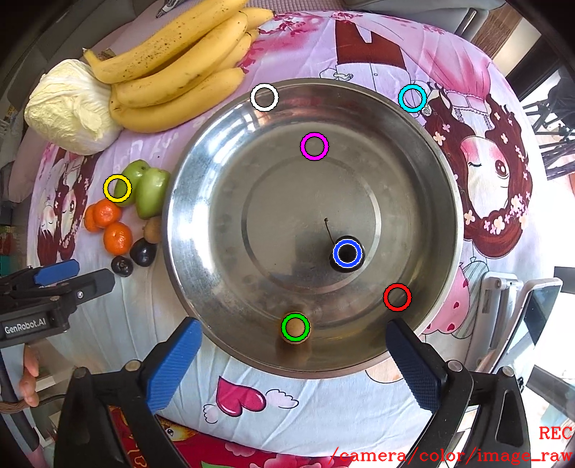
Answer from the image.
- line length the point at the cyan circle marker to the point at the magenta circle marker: 13 cm.
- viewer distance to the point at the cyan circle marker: 16 cm.
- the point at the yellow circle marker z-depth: 18 cm.
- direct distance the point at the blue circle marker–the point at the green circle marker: 7 cm.
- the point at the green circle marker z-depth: 17 cm.
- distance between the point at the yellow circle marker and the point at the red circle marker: 30 cm.
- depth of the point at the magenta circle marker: 18 cm.
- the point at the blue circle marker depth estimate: 15 cm.
